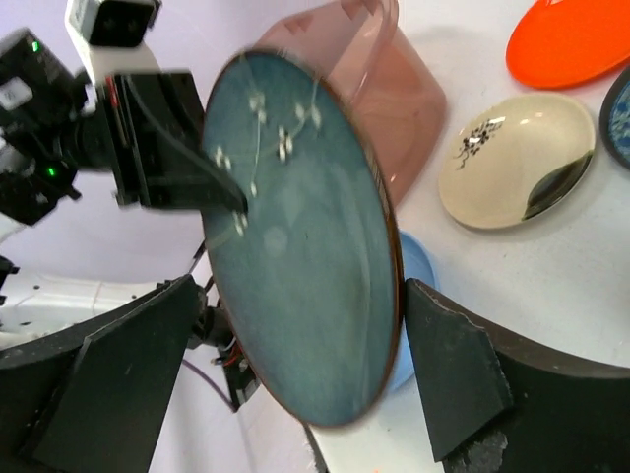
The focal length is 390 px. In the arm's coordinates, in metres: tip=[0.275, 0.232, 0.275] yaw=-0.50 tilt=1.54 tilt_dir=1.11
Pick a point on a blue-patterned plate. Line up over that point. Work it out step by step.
Blue-patterned plate: at (307, 268)
Going straight down, the gripper lands at: (352, 311)
Offset right in the image ≈ -0.025 m
Offset up in the image ≈ 0.031 m
Image right, in the arm's axes = (cos(yaw), sin(yaw)) = (cos(-0.50), sin(-0.50)) = (0.878, -0.479)
Image up, in the arm's axes = (-sin(yaw), cos(yaw)) = (0.479, 0.878)
Move = offset right * image right + offset up * image up = -0.025 * (0.878, -0.479) + 0.031 * (0.479, 0.878) = (-0.007, 0.039) m
Goal = tip + move = (0.275, 0.232) + (-0.007, 0.039) = (0.268, 0.271) m
Distance to move = sqrt((-0.007)^2 + 0.039^2) = 0.040 m
Lined up already (within 0.02 m)? 0.040 >= 0.02, so no
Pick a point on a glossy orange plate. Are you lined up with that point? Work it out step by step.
Glossy orange plate: at (567, 41)
Going straight down, the gripper lands at: (352, 311)
Offset right in the image ≈ 0.139 m
Offset up in the image ≈ 0.324 m
Image right, in the arm's axes = (cos(yaw), sin(yaw)) = (cos(-0.50), sin(-0.50)) = (0.878, -0.479)
Image up, in the arm's axes = (-sin(yaw), cos(yaw)) = (0.479, 0.878)
Move = offset right * image right + offset up * image up = 0.139 * (0.878, -0.479) + 0.324 * (0.479, 0.878) = (0.277, 0.218) m
Goal = tip + move = (0.275, 0.232) + (0.277, 0.218) = (0.552, 0.450) m
Distance to move = sqrt(0.277^2 + 0.218^2) = 0.352 m
Lined up (within 0.02 m)? 0.352 >= 0.02, so no
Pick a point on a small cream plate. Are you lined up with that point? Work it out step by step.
Small cream plate: at (524, 153)
Going straight down, the gripper lands at: (352, 311)
Offset right in the image ≈ 0.060 m
Offset up in the image ≈ 0.226 m
Image right, in the arm's axes = (cos(yaw), sin(yaw)) = (cos(-0.50), sin(-0.50)) = (0.878, -0.479)
Image up, in the arm's axes = (-sin(yaw), cos(yaw)) = (0.479, 0.878)
Move = offset right * image right + offset up * image up = 0.060 * (0.878, -0.479) + 0.226 * (0.479, 0.878) = (0.161, 0.170) m
Goal = tip + move = (0.275, 0.232) + (0.161, 0.170) = (0.436, 0.402) m
Distance to move = sqrt(0.161^2 + 0.170^2) = 0.234 m
Lined up (within 0.02 m)? 0.234 >= 0.02, so no
